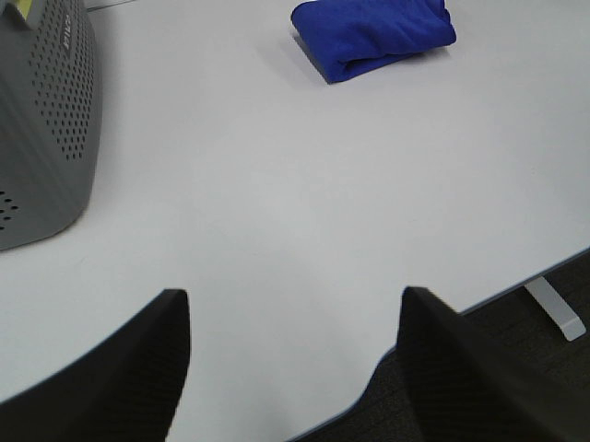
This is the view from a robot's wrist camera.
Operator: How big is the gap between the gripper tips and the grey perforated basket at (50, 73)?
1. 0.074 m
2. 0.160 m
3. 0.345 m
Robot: 3. 0.345 m
